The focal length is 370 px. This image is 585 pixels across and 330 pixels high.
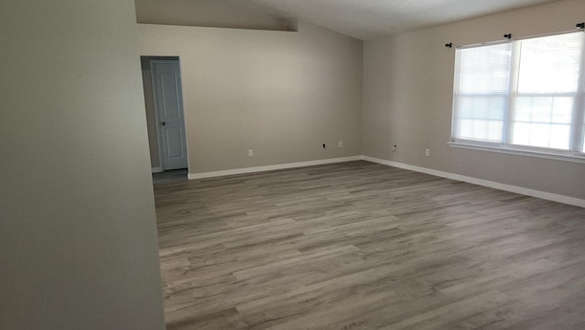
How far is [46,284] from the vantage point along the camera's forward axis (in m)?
1.13

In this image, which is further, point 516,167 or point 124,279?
point 516,167

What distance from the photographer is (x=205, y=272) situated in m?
2.87

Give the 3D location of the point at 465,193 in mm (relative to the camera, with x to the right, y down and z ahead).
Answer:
(2373, 393, 5019)

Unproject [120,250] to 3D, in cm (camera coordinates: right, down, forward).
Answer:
(-66, 33, 141)

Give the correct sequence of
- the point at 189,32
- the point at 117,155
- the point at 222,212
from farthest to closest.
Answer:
the point at 189,32
the point at 222,212
the point at 117,155

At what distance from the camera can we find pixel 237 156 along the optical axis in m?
6.73

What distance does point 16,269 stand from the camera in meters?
1.03

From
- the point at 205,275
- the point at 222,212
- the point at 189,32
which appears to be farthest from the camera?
the point at 189,32

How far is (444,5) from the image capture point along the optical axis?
4968 millimetres

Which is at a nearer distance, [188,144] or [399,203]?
[399,203]

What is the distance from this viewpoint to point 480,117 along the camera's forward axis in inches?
215

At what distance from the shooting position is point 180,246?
3.40m

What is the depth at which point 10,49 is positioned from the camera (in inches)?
37.7

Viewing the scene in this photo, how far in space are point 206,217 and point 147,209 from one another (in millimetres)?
2756

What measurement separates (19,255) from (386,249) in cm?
274

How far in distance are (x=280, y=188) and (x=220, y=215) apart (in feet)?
4.64

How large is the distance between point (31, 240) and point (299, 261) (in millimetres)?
2184

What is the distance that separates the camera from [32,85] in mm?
1009

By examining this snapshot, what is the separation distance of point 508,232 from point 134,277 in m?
3.42

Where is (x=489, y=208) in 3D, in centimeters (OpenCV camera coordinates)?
(234, 51, 435)

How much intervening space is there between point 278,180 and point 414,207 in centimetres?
241

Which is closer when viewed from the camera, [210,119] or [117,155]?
[117,155]
